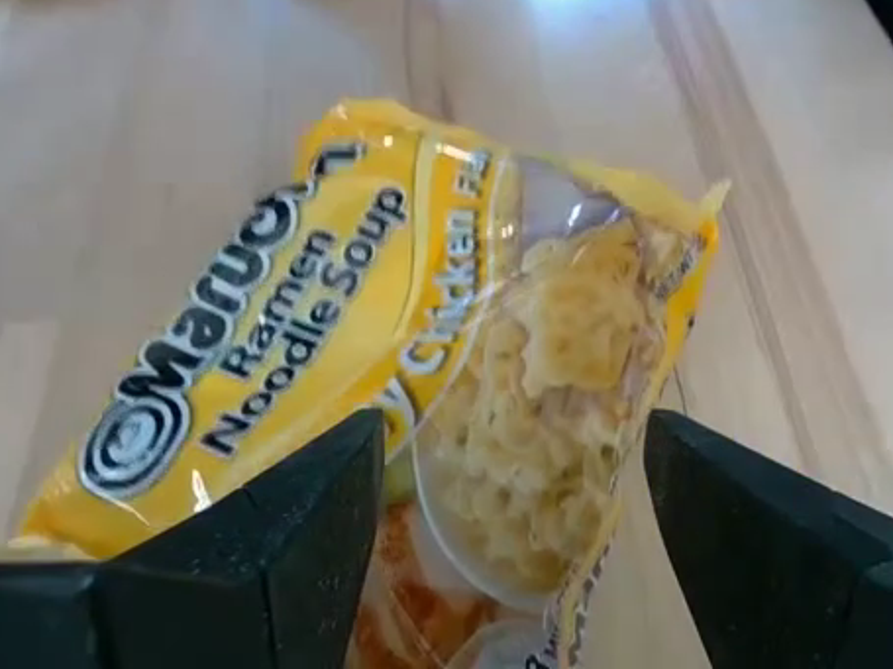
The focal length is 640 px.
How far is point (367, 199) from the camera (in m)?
0.15
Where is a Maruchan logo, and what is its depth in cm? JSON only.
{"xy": [140, 434], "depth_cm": 12.2}
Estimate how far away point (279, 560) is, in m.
0.06
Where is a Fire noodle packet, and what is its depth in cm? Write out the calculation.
Position in the image: (454, 285)
Edges: (184, 308), (626, 454)
Size in pixels = sqrt((626 - 184)^2 + (454 - 308)^2) = 465 px
Physical size: about 9.7 cm
Depth = focal length * physical size / size in pixels = 640 * 9.7 / 465 = 13.4 cm
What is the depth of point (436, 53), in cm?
22.6
